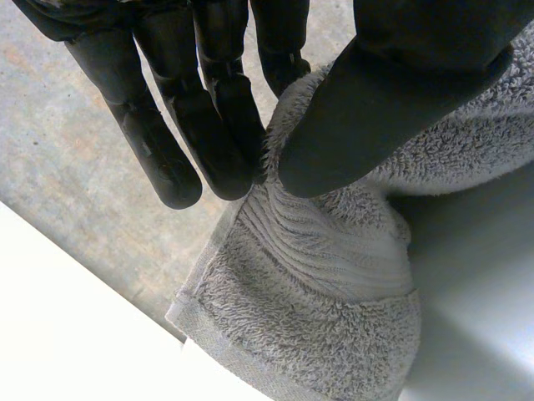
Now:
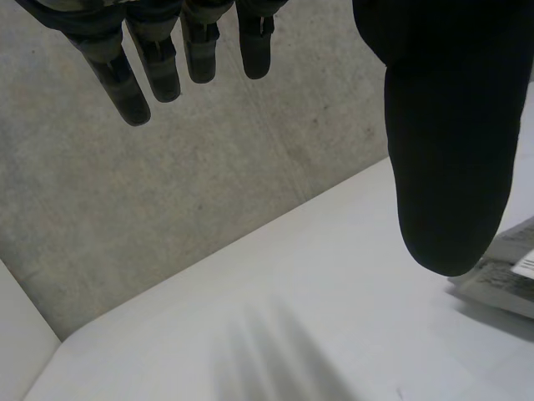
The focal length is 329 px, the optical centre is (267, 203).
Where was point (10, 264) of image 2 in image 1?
[118, 289]
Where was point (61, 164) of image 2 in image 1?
[127, 189]
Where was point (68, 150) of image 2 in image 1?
[128, 174]
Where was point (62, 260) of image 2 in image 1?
[159, 273]
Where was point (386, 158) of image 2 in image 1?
hidden
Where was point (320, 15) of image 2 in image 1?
out of view
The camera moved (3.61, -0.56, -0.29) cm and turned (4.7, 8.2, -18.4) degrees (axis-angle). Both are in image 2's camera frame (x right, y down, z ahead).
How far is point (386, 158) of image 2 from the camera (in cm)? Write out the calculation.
Match in image 1: hidden, so can't triangulate
Estimated depth ~ 77.4 cm
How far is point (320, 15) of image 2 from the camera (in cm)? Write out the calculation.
Match in image 1: out of view, so can't triangulate
Estimated depth ~ 69.9 cm
